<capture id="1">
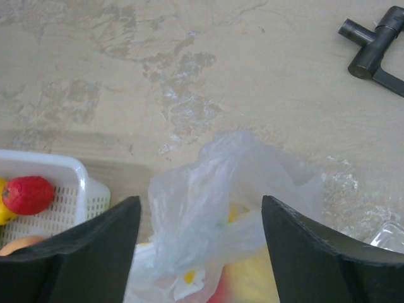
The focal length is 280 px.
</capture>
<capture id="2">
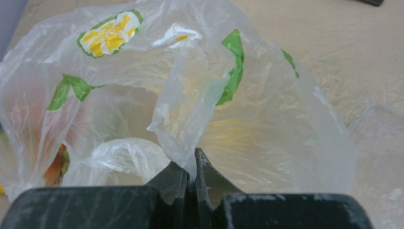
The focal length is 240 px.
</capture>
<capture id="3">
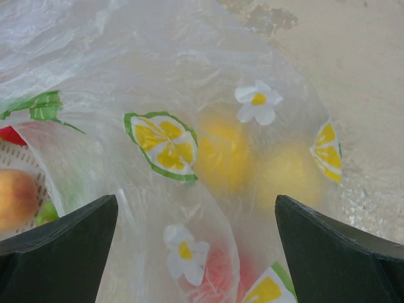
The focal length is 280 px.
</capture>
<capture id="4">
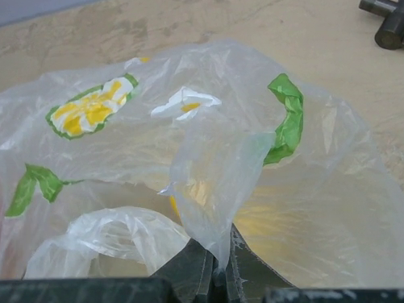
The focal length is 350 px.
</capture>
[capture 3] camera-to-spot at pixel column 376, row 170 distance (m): 0.303
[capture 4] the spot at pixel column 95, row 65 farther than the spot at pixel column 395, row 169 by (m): 0.269
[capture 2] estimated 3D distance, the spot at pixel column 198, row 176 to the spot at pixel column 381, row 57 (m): 0.341
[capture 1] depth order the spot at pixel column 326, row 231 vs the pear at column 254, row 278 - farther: pear at column 254, row 278
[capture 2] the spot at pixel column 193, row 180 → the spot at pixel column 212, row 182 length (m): 0.009
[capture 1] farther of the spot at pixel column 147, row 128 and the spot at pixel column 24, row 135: spot at pixel column 24, row 135
